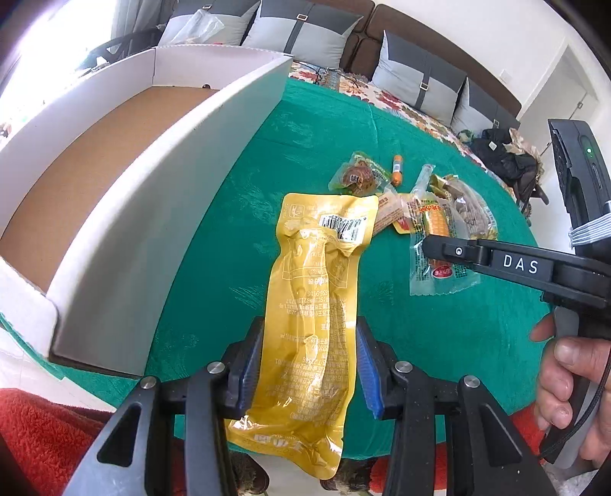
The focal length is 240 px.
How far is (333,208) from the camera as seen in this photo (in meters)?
0.141

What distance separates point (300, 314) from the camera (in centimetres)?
11.3

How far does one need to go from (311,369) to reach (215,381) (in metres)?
0.045

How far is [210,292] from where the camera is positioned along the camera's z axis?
171 millimetres

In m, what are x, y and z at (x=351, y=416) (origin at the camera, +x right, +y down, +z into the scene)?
(0.032, 0.115, 0.148)

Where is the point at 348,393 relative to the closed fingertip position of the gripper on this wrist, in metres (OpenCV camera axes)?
(0.019, 0.027, -0.032)

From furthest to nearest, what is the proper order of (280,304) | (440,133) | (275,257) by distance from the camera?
(440,133) > (275,257) > (280,304)

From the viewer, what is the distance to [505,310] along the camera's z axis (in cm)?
27.0

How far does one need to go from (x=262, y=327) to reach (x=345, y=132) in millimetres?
384

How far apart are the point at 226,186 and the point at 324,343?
195 mm

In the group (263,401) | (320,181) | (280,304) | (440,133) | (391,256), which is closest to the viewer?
(263,401)

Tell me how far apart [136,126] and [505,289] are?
2.144 ft

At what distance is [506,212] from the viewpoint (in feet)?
1.640

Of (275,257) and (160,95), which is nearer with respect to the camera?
(275,257)

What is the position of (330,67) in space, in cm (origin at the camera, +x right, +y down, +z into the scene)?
(11.7, -103.4, 92.0)

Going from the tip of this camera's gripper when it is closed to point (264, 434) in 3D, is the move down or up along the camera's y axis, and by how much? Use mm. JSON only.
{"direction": "down", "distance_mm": 46}

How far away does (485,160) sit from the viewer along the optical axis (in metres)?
0.943

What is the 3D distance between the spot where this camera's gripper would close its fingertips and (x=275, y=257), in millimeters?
88

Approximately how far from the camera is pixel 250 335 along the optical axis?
0.099m

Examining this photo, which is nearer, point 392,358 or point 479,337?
point 392,358

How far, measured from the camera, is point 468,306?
247 mm

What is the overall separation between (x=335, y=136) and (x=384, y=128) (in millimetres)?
188

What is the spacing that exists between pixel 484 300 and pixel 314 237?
0.288 m

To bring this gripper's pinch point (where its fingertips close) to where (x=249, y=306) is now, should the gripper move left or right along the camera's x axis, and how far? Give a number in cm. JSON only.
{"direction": "left", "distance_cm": 4.5}

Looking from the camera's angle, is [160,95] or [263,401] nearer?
[263,401]

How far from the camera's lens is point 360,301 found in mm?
205

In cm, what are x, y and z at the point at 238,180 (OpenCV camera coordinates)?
(-7.6, -8.9, 23.6)
